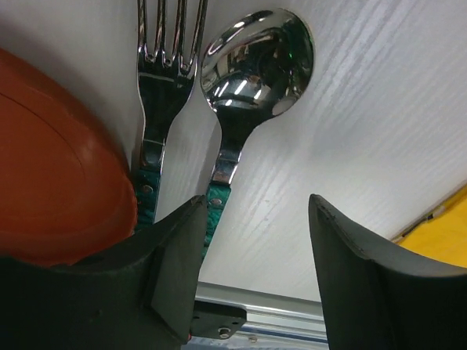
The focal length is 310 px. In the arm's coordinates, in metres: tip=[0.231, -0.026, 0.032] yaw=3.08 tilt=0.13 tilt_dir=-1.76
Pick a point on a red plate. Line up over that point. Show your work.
Red plate: at (68, 199)
Where the gripper would land: (256, 167)
Gap right in the picture ≈ -0.115 m
Gap up in the picture ≈ -0.024 m
Picture right, in the arm's axes = (cos(yaw), sin(yaw)) = (cos(3.08), sin(3.08)) = (-0.998, 0.062)
Picture up, in the arm's axes = (-sin(yaw), cos(yaw)) = (-0.062, -0.998)
Move = gap right × picture right + gap up × picture up = -0.115 × (-0.998, 0.062) + (-0.024) × (-0.062, -0.998) = (0.116, 0.017) m
New position = tip + move = (0.231, -0.026) + (0.116, 0.017) = (0.347, -0.009) m
Distance to move = √(0.116² + 0.017²) = 0.117 m
Lined up before the move (within 0.02 m)? 0.117 ≥ 0.02, so no
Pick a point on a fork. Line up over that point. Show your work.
Fork: at (166, 76)
Where the gripper would land: (256, 167)
Gap right in the picture ≈ -0.036 m
Gap up in the picture ≈ 0.057 m
Picture right, in the arm's axes = (cos(yaw), sin(yaw)) = (cos(3.08), sin(3.08)) = (-0.998, 0.062)
Picture up, in the arm's axes = (-sin(yaw), cos(yaw)) = (-0.062, -0.998)
Move = gap right × picture right + gap up × picture up = -0.036 × (-0.998, 0.062) + 0.057 × (-0.062, -0.998) = (0.032, -0.059) m
New position = tip + move = (0.231, -0.026) + (0.032, -0.059) = (0.263, -0.085) m
Distance to move = √(0.032² + (-0.059)²) = 0.067 m
Lined up before the move (within 0.02 m)? 0.067 ≥ 0.02, so no
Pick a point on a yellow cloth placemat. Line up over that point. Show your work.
Yellow cloth placemat: at (464, 236)
Where the gripper would land: (256, 167)
Gap right in the picture ≈ 0.143 m
Gap up in the picture ≈ -0.068 m
Picture right, in the arm's axes = (cos(yaw), sin(yaw)) = (cos(3.08), sin(3.08)) = (-0.998, 0.062)
Picture up, in the arm's axes = (-sin(yaw), cos(yaw)) = (-0.062, -0.998)
Move = gap right × picture right + gap up × picture up = 0.143 × (-0.998, 0.062) + (-0.068) × (-0.062, -0.998) = (-0.138, 0.077) m
New position = tip + move = (0.231, -0.026) + (-0.138, 0.077) = (0.093, 0.051) m
Distance to move = √((-0.138)² + 0.077²) = 0.158 m
Lined up before the move (within 0.02 m)? 0.158 ≥ 0.02, so no
